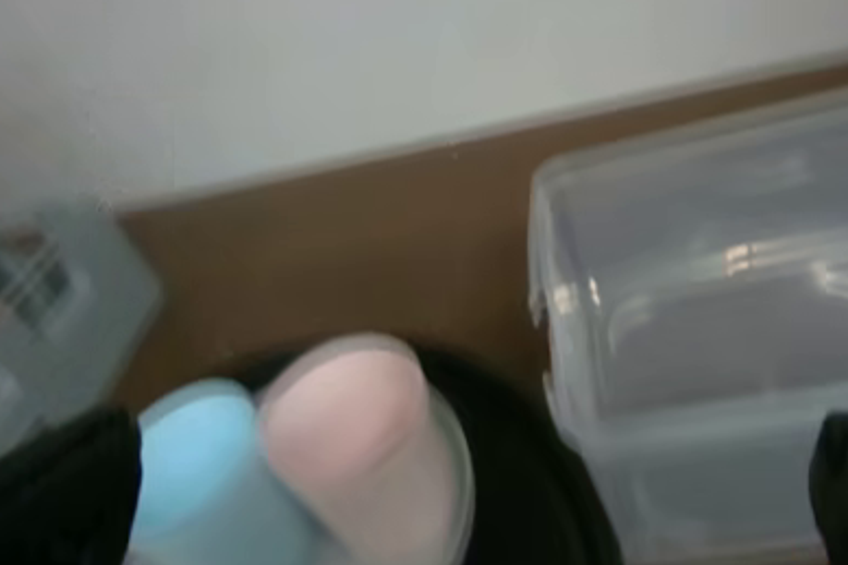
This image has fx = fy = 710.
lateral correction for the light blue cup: Left
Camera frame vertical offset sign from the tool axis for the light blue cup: Down
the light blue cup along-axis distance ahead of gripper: 13.4 centimeters
